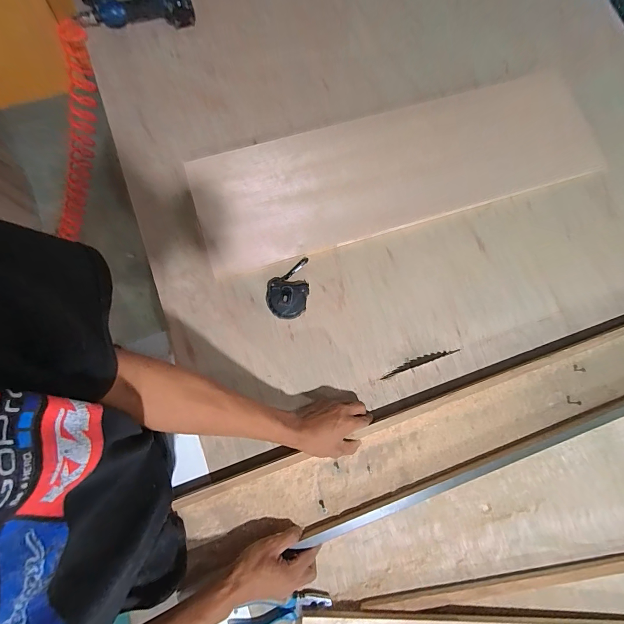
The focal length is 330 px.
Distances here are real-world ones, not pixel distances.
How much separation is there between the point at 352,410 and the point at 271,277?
28.6cm

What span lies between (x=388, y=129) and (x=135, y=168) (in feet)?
1.685

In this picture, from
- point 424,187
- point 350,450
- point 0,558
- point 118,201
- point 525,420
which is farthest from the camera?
point 118,201

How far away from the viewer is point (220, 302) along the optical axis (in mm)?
621

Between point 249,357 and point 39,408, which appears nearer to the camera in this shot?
point 39,408

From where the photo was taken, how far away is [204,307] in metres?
0.628

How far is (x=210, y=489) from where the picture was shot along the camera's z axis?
0.524m

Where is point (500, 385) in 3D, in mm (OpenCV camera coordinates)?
(340, 132, 586)

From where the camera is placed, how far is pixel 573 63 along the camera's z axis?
2.446 feet

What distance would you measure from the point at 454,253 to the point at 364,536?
545 millimetres

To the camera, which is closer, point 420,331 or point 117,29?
point 420,331

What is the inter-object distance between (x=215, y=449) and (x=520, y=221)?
741 millimetres

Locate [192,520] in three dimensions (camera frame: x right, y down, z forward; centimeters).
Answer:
(-19.5, 34.1, 53.3)

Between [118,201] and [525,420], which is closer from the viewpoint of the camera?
[525,420]

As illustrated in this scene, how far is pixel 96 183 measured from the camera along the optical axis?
1.427 meters

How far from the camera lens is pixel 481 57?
0.804 metres

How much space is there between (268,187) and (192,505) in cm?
58.8

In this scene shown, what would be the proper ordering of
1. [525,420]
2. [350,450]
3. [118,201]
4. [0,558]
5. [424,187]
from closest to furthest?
[0,558] < [350,450] < [525,420] < [424,187] < [118,201]

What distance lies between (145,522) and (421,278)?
1.864 ft

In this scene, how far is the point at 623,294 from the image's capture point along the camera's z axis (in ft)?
2.123

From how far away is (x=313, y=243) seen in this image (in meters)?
0.630

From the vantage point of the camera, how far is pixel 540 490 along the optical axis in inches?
22.72

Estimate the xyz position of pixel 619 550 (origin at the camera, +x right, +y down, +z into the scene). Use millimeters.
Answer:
(521, 405, 552)
